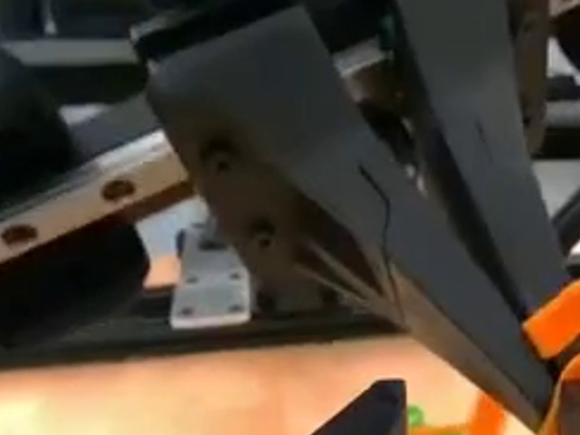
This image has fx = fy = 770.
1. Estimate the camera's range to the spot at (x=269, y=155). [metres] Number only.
0.130
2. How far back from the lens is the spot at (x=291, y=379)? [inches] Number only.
18.4
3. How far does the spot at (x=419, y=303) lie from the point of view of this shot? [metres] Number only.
0.120
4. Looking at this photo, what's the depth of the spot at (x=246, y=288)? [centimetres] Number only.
53.7
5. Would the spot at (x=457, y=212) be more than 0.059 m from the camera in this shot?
Yes
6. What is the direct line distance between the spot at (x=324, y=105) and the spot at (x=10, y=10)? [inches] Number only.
32.9
